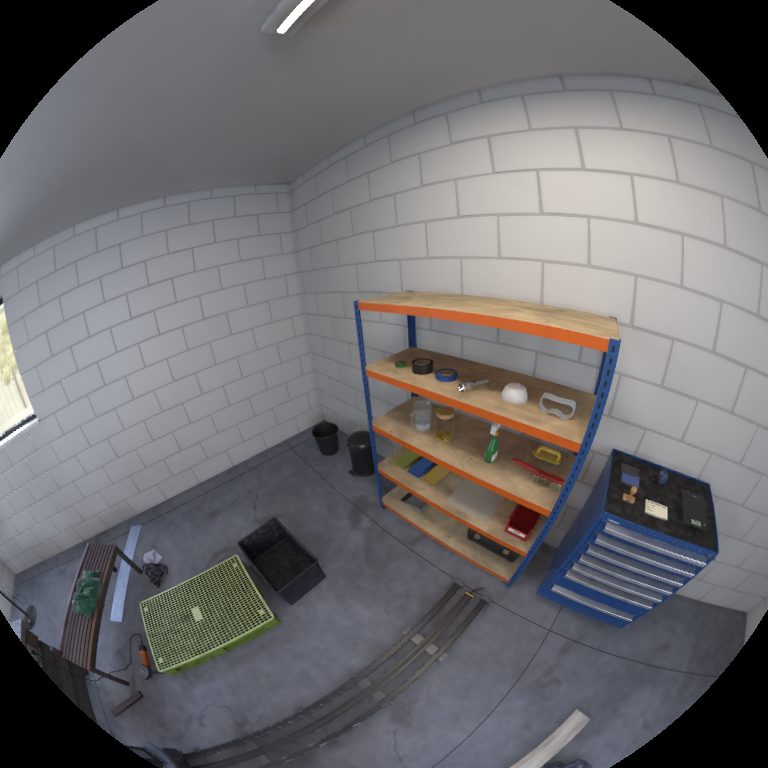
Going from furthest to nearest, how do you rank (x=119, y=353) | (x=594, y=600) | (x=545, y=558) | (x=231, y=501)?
(x=231, y=501) > (x=119, y=353) > (x=545, y=558) > (x=594, y=600)

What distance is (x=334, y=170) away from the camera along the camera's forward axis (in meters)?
1.64

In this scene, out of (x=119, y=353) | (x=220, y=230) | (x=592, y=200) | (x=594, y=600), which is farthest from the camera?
(x=220, y=230)

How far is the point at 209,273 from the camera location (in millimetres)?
1914

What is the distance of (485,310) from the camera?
0.93 metres

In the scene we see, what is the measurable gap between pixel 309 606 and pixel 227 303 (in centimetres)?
253.4

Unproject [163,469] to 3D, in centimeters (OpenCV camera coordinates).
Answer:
(-221.0, 85.7, 195.5)

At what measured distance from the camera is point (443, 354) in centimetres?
160.2

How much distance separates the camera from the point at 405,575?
146.1 cm

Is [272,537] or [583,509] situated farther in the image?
[272,537]

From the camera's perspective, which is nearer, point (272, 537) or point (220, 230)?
point (272, 537)

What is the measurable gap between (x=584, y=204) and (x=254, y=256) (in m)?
2.58

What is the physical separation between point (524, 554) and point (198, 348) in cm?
288.7

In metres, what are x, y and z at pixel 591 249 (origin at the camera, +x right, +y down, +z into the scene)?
(0.886, -0.574, 0.802)

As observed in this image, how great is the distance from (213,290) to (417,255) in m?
1.82

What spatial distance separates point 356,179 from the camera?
5.062 ft

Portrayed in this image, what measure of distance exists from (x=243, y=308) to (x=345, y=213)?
4.254 ft

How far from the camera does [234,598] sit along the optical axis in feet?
3.77

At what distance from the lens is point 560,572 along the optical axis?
91.0 centimetres

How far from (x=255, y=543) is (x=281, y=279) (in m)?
2.38

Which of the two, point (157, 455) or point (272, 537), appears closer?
point (272, 537)

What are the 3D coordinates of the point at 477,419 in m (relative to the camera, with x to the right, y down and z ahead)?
(0.582, 0.221, 1.593)

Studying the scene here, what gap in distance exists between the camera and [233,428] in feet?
8.11
